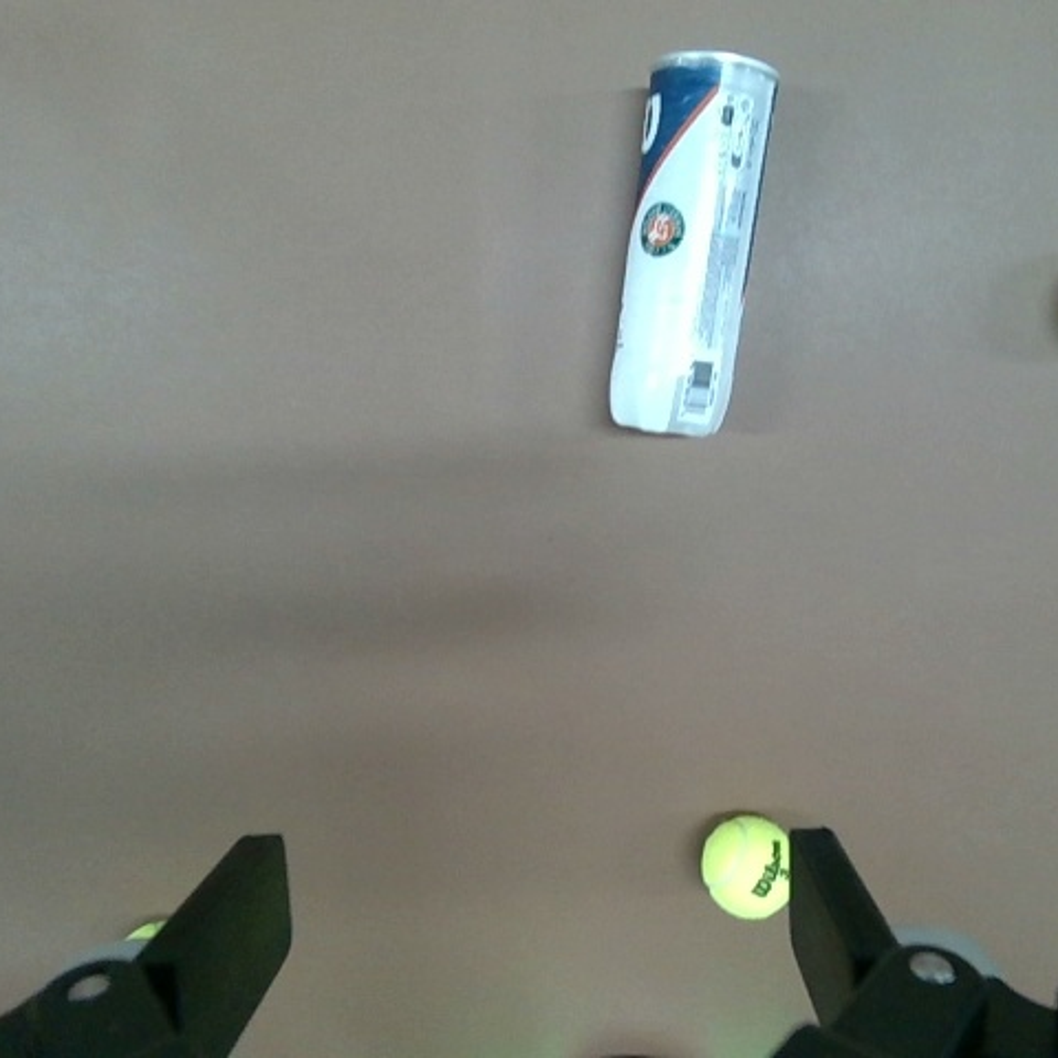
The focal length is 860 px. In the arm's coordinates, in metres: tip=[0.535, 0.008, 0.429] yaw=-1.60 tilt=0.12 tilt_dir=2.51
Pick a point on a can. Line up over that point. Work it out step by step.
Can: at (710, 100)
Going straight down, the gripper lands at: (617, 483)
Offset right in the image ≈ 0.055 m
Offset up in the image ≈ 0.225 m
Image right, in the arm's axes = (cos(yaw), sin(yaw)) = (cos(-1.60), sin(-1.60)) = (-0.029, -1.000)
Image up, in the arm's axes = (-sin(yaw), cos(yaw)) = (1.000, -0.029)
Move = offset right × image right + offset up × image up = 0.055 × (-0.029, -1.000) + 0.225 × (1.000, -0.029) = (0.223, -0.062) m
Goal = tip + move = (0.535, 0.008) + (0.223, -0.062) = (0.758, -0.054) m
Distance to move = √(0.223² + (-0.062)²) = 0.231 m
Lined up to begin with (within 0.02 m)? 0.231 ≥ 0.02, so no
